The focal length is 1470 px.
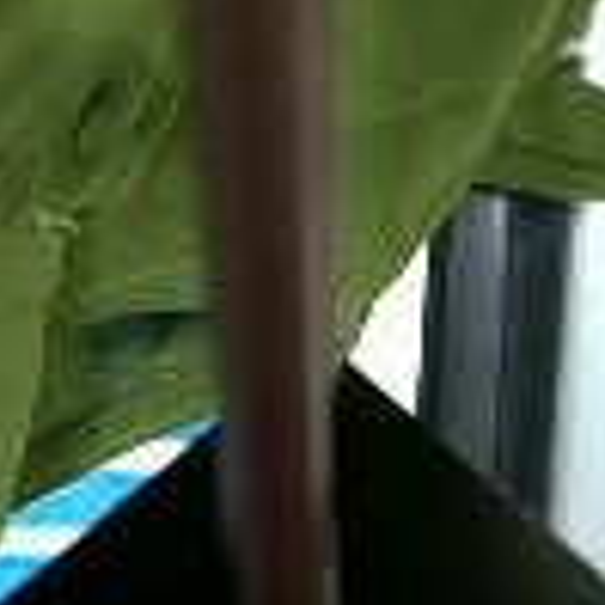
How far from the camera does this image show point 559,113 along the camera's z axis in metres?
0.29

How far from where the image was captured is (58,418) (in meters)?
0.25

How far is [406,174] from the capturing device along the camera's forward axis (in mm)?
261

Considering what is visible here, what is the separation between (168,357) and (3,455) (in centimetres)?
4.3

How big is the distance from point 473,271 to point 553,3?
0.06 meters

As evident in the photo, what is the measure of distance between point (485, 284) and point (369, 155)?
0.05 meters

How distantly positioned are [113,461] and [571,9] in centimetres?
11.9

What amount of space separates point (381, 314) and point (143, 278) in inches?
2.64

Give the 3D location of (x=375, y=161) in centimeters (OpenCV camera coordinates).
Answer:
(1.3, -2.5, 25.7)

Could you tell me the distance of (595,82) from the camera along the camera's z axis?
29.6cm

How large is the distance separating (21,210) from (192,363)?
0.07 m

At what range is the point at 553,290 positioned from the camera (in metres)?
0.30

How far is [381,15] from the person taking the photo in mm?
244

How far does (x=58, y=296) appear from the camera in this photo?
0.738 feet

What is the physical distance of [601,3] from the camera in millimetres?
295

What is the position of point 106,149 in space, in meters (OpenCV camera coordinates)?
(-0.028, -0.022, 0.208)

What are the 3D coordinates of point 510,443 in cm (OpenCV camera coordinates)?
(4.2, 2.8, 29.9)

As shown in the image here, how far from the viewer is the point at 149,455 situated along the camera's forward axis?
0.870ft
